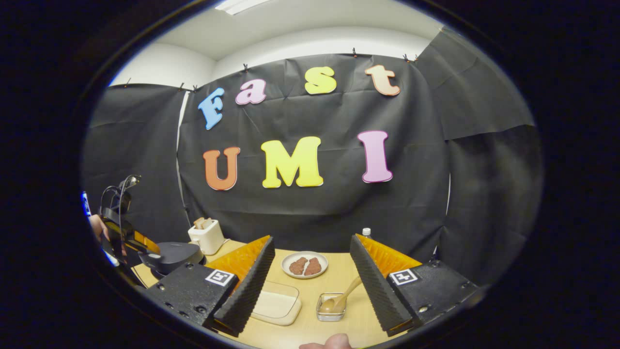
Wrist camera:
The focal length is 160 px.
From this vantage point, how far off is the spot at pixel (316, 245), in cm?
about 82.5 cm
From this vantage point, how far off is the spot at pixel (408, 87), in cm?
about 69.1 cm
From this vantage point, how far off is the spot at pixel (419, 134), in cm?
about 69.8 cm
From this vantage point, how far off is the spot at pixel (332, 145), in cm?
about 82.4 cm
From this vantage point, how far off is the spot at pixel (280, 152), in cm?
about 87.4 cm
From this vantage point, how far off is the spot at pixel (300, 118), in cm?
about 84.5 cm
